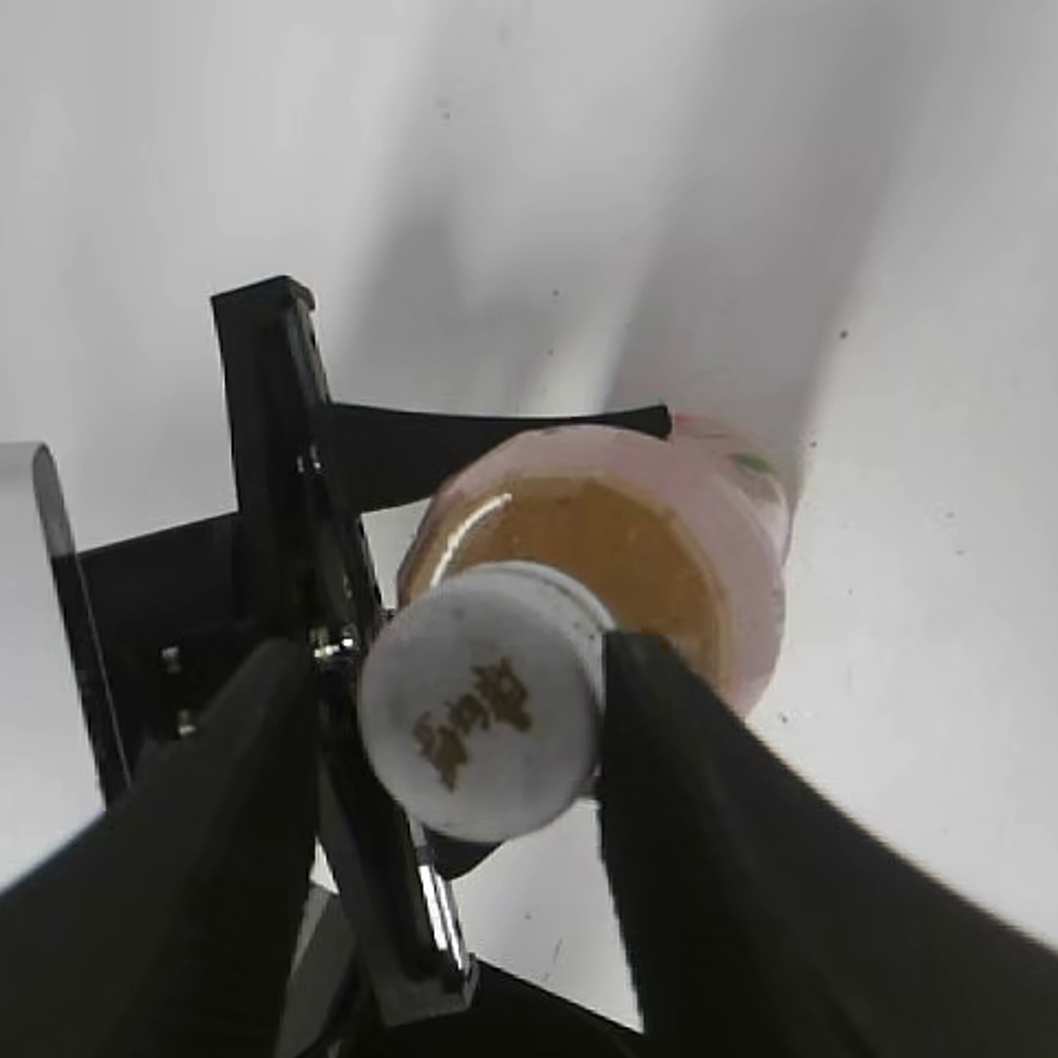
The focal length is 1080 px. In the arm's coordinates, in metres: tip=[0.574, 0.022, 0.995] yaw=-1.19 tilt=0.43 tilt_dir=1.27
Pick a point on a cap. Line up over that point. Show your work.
Cap: at (481, 699)
Where the gripper would land: (460, 715)
Error right in the image ≈ 0.002 m
Error up in the image ≈ 0.003 m
Image right, in the arm's axes = (cos(yaw), sin(yaw)) = (cos(-1.19), sin(-1.19)) = (0.372, -0.928)
Image up, in the arm's axes = (-sin(yaw), cos(yaw)) = (0.928, 0.372)
Move = error right · image right + error up · image up = 0.002 · (0.372, -0.928) + 0.003 · (0.928, 0.372) = (0.004, -0.001) m
Goal = tip + move = (0.574, 0.022) + (0.004, -0.001) = (0.578, 0.021) m
Distance to move = √(0.004² + (-0.001)²) = 0.004 m
Lined up to begin with (within 0.02 m)? 0.004 < 0.02, so yes
